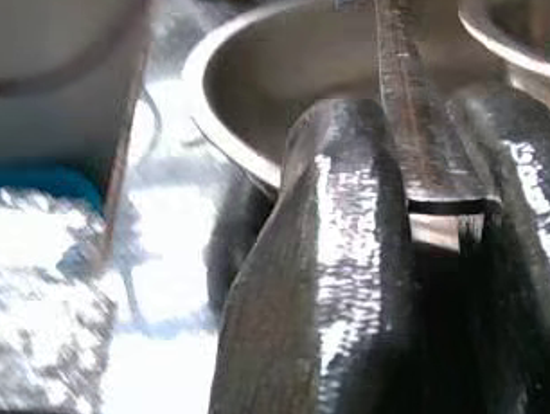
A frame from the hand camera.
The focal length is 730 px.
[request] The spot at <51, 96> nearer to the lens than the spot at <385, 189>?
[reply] No.
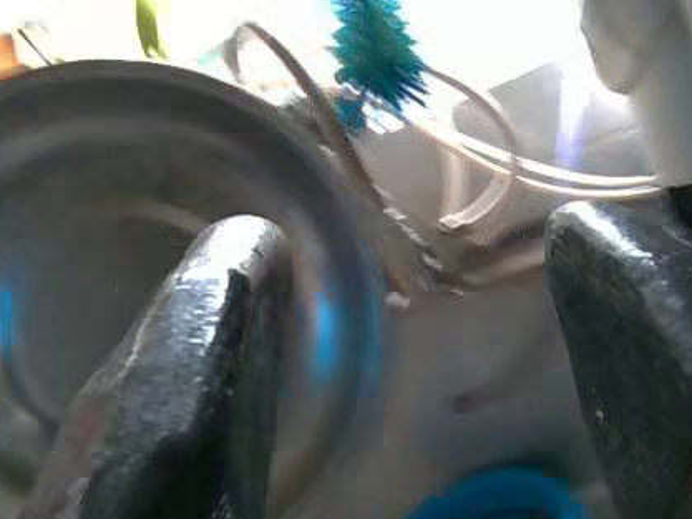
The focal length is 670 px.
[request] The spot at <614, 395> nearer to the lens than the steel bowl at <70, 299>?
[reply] Yes.
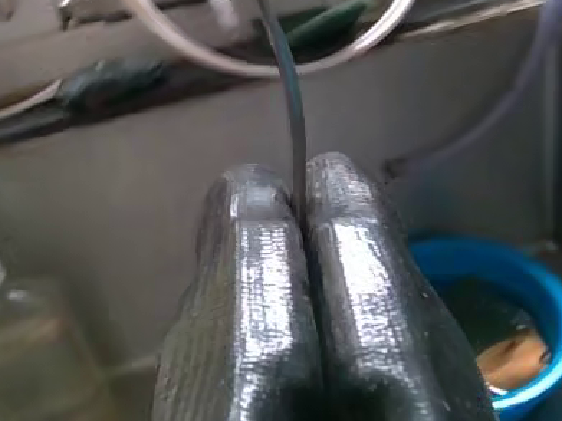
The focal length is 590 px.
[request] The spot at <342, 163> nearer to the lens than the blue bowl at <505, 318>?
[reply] Yes.
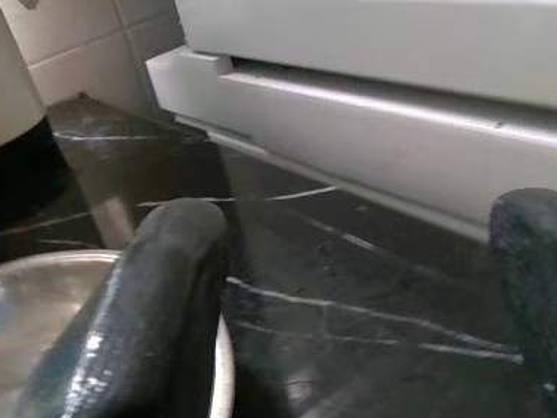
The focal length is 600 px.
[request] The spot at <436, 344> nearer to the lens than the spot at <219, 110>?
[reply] Yes.
